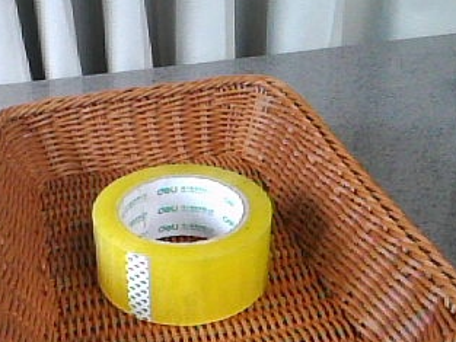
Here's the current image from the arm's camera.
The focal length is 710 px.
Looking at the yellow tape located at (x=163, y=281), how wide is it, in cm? 10 centimeters wide.
